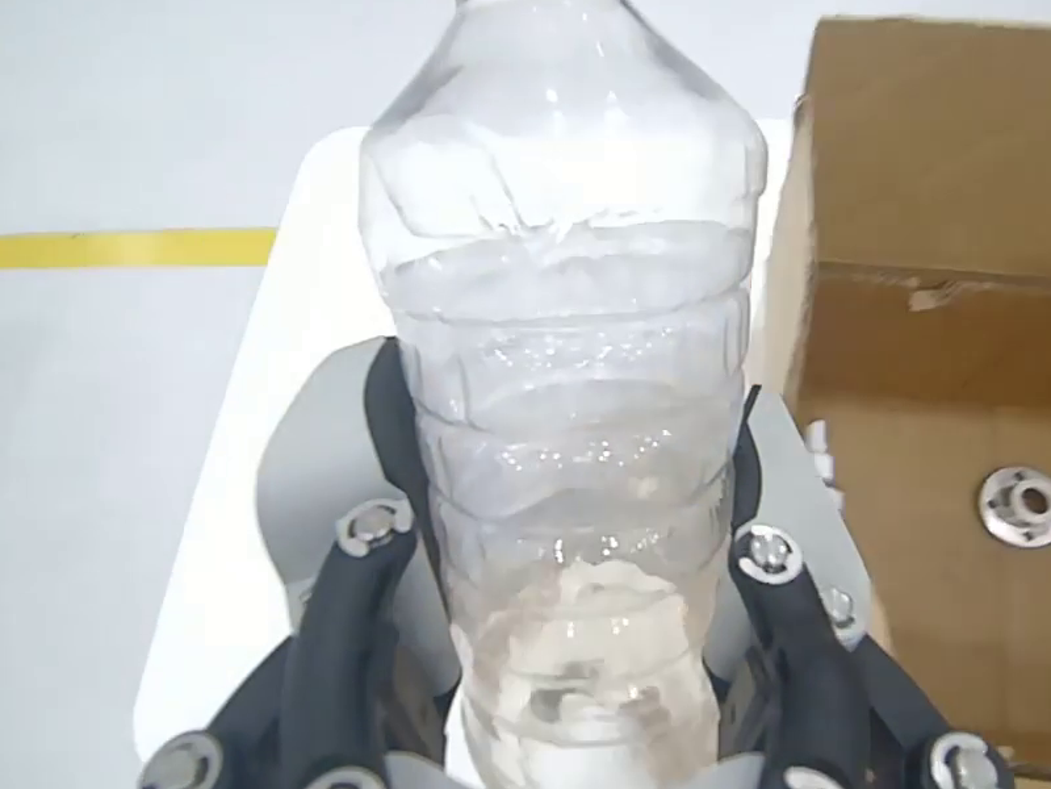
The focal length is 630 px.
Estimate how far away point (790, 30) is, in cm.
145.3
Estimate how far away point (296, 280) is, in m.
0.564
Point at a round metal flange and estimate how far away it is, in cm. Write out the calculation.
Position in the image: (1021, 506)
Opposite edges: (1024, 467), (1024, 547)
Size in the image = 547 − 467 = 80 px
Real size ≈ 5.5 cm
Distance = focal length × real size ÷ size in the image = 630 × 5.5 ÷ 80 = 43.3 cm
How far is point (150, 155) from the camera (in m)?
1.492
